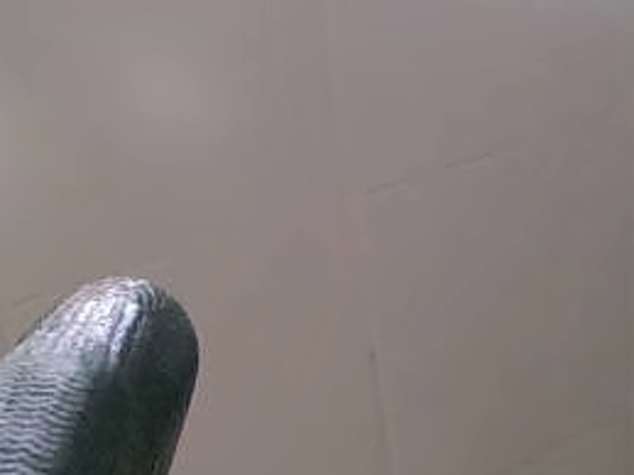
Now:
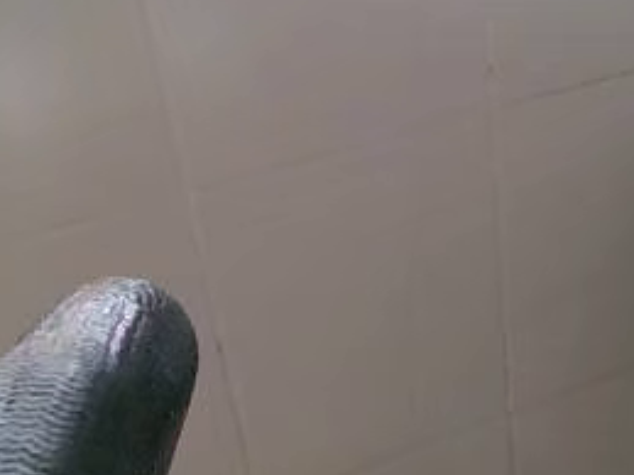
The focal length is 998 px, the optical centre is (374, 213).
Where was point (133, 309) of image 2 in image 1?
on the gripper
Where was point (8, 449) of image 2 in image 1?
on the gripper
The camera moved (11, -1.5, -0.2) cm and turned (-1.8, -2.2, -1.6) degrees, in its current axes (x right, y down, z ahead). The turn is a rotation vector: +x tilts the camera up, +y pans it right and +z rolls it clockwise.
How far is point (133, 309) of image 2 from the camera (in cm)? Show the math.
Match in image 1: it moves with the camera, so can't triangulate
Depth ≈ 9.1 cm
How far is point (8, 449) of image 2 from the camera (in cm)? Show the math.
Match in image 1: it moves with the camera, so can't triangulate
Depth ≈ 6.8 cm
